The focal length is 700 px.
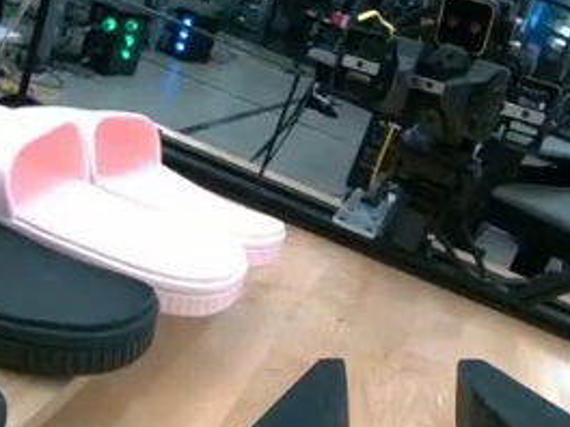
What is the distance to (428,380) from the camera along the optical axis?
542 millimetres

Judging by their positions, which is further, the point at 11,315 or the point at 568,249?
the point at 568,249

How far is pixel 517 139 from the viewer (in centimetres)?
57.3

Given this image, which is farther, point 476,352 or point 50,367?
point 476,352

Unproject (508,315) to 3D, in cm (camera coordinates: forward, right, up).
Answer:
(74.3, 24.4, -11.2)

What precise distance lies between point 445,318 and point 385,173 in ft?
0.608

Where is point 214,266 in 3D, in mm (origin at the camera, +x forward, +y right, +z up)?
(412, -40, -31)

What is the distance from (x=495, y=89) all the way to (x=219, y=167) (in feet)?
1.241

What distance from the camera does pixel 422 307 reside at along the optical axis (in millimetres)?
686

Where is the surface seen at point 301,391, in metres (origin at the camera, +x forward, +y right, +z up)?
(0.091, 0.002, -0.024)

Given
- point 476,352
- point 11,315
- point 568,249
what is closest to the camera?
point 11,315

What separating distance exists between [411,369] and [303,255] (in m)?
0.202

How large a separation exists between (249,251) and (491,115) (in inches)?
8.92

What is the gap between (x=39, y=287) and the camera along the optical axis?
329 mm

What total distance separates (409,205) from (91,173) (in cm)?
39.0

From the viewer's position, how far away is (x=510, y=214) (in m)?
1.068

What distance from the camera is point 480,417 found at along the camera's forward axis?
8.8 cm

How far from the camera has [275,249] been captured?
49.4 cm

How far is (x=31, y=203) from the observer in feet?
1.322

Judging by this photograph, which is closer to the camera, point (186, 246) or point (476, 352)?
point (186, 246)

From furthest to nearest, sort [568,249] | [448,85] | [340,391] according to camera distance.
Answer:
[568,249] > [448,85] > [340,391]

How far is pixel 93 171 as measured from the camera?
1.568ft

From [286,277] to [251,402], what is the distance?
21.9 cm
